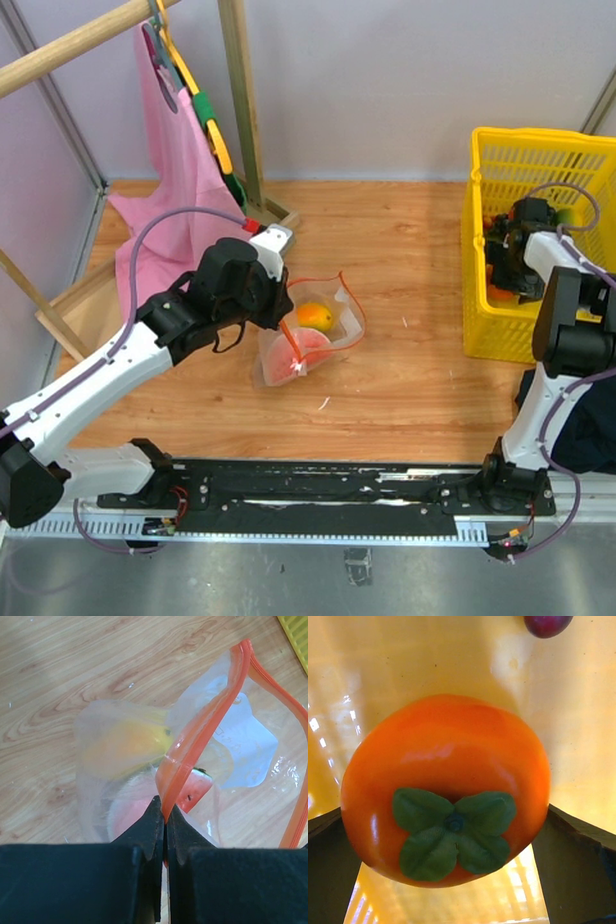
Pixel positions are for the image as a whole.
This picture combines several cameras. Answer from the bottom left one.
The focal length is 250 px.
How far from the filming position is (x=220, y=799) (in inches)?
14.41

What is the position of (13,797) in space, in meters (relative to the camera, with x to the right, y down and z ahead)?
(-0.181, 0.035, 0.329)

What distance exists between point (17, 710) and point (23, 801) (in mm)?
121

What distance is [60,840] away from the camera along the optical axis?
1.087ft

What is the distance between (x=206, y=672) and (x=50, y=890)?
1.215 ft

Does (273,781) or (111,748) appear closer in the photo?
(111,748)

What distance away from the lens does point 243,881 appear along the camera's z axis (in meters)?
0.031

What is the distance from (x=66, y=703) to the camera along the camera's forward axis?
0.351 metres

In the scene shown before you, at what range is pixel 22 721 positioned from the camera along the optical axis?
340mm

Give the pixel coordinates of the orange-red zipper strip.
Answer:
(287, 700)

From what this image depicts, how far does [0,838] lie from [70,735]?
0.157 metres

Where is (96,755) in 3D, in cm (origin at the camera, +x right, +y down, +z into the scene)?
(-7.7, -2.0, 34.0)

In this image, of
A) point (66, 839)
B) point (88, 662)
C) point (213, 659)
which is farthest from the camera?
point (213, 659)

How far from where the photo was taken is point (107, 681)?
1.186ft

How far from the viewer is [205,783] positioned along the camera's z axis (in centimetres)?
25.4

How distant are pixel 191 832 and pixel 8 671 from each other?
36.2 cm

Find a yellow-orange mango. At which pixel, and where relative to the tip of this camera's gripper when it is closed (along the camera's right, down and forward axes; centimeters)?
(129, 741), offset (-3.8, -5.6, 17.5)

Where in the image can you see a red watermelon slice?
(191, 794)

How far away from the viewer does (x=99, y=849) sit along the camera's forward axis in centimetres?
3.5

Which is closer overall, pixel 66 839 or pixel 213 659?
pixel 66 839
